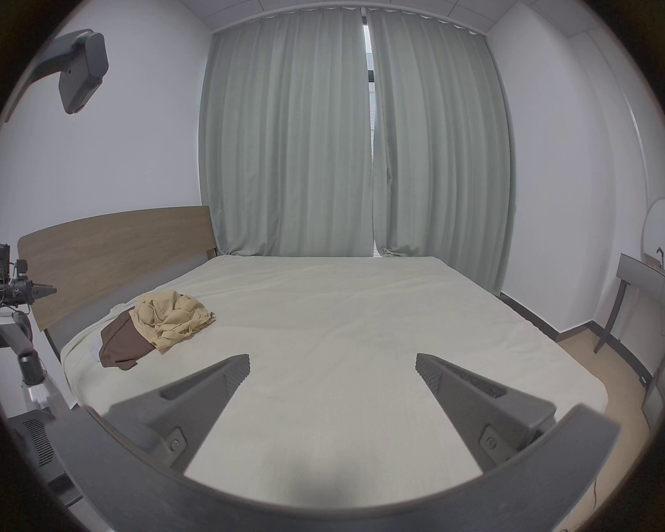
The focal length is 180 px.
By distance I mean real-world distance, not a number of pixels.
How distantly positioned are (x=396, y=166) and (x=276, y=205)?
0.998 m

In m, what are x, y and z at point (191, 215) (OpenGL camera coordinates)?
(-1.128, 0.403, -1.180)

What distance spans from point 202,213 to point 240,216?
34.4cm

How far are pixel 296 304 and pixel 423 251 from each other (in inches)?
46.37

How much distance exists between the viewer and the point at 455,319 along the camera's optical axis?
0.560 meters

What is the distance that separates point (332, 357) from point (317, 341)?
7.9 centimetres

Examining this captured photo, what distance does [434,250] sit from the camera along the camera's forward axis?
140.2cm

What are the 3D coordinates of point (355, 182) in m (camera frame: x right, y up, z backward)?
(0.176, 0.634, -1.280)

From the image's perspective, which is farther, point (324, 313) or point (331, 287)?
point (331, 287)

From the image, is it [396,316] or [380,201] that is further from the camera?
[380,201]

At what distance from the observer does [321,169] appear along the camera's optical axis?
49.81 inches

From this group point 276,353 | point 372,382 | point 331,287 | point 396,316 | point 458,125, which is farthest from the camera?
point 458,125

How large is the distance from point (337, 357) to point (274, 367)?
16.5 centimetres

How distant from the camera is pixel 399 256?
4.663ft

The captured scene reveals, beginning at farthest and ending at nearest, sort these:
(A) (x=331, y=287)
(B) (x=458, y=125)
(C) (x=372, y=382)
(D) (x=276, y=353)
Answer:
1. (B) (x=458, y=125)
2. (A) (x=331, y=287)
3. (D) (x=276, y=353)
4. (C) (x=372, y=382)

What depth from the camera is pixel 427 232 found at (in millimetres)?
1375

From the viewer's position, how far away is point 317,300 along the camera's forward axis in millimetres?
745

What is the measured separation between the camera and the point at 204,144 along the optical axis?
1.193 m

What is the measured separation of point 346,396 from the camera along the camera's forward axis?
0.327 meters

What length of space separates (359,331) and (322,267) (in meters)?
0.685

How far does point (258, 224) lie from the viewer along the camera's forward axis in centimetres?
142.6

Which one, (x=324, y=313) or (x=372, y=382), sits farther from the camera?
(x=324, y=313)

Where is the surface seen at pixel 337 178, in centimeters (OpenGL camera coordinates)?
(4.2, 65.8, -127.0)
